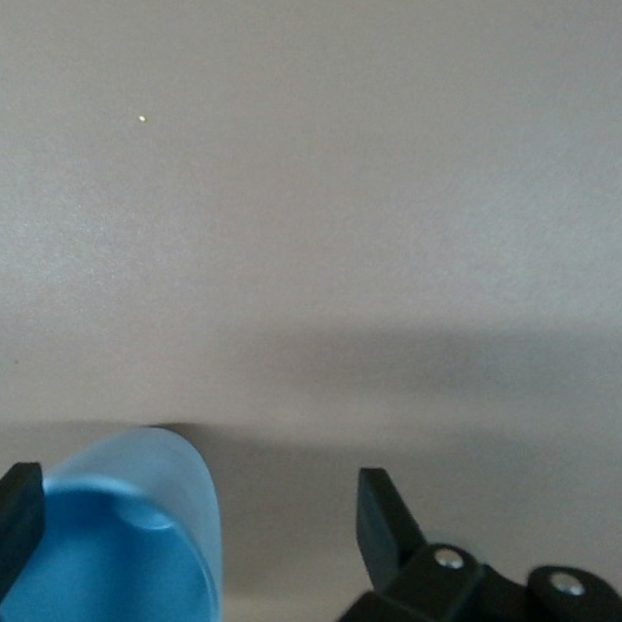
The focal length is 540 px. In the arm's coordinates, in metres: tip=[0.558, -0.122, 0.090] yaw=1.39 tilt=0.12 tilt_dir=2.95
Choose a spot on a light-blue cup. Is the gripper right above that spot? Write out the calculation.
Light-blue cup: pixel (119, 531)
Spot straight below the gripper: (214, 431)
Error right in the picture ≈ -0.045 m
Error up in the picture ≈ -0.044 m
Picture right, in the arm's axes = (cos(yaw), sin(yaw)) = (cos(1.39), sin(1.39)) = (0.180, 0.984)
Picture up, in the arm's axes = (-sin(yaw), cos(yaw)) = (-0.984, 0.180)
Move = error right × picture right + error up × picture up = -0.045 × (0.180, 0.984) + (-0.044) × (-0.984, 0.180) = (0.035, -0.052) m
New position = tip + move = (0.558, -0.122) + (0.035, -0.052) = (0.593, -0.174) m
Distance to move = √(0.035² + (-0.052)²) = 0.063 m
Lined up (within 0.02 m)? 0.063 ≥ 0.02, so no
